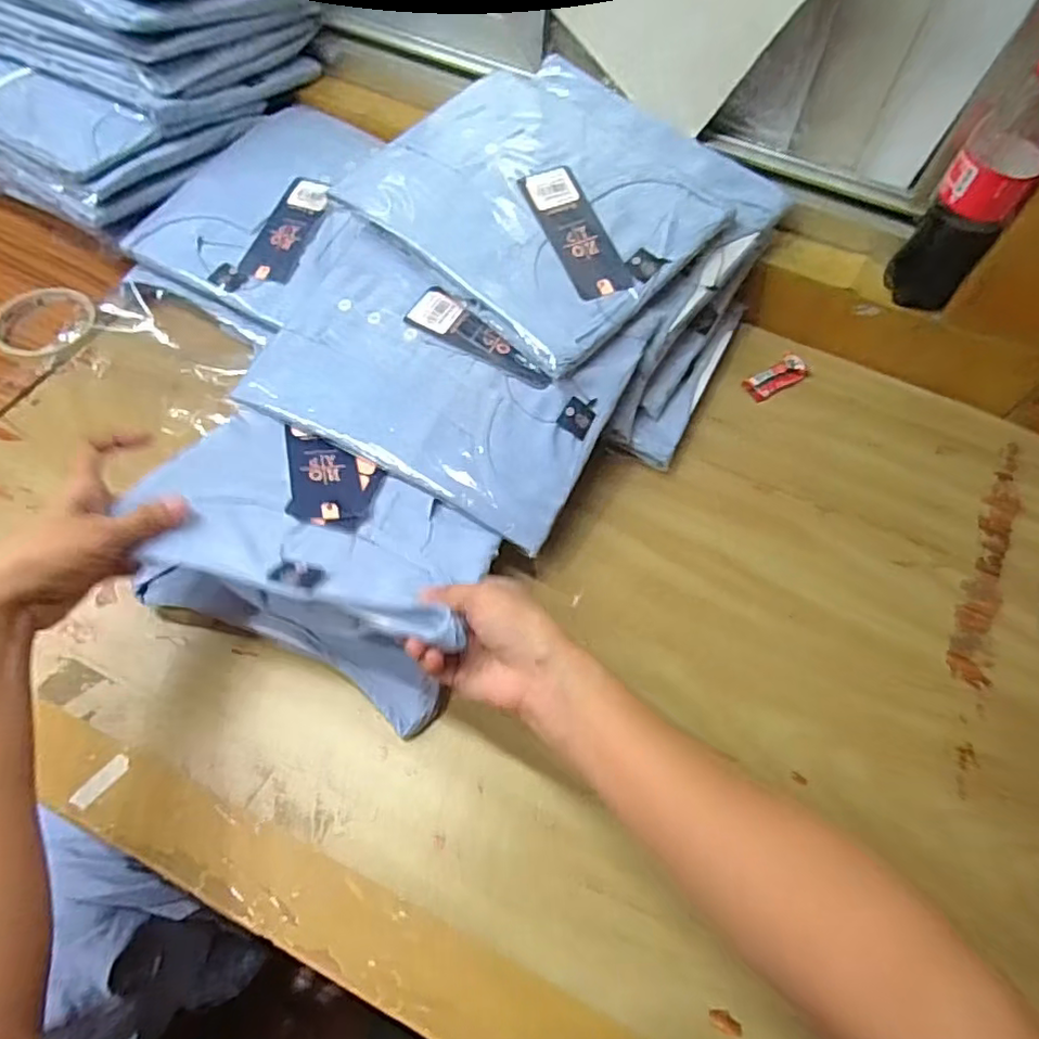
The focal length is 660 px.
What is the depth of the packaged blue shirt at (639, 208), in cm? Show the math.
Edges: (333, 188), (784, 208)
Actual size ≈ 36.8 cm
Size in pixels = √((784 - 333)² + (208 - 188)²) = 451 px
Distance from the camera = focal length × actual size / size in pixels = 660 × 36.8 / 451 = 53.9 cm
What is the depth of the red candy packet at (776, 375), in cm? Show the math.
Edges: (749, 395), (805, 362)
Actual size ≈ 5.8 cm
Size in pixels = √((805 - 749)² + (395 - 362)²) = 65 px
Distance from the camera = focal length × actual size / size in pixels = 660 × 5.8 / 65 = 58.9 cm
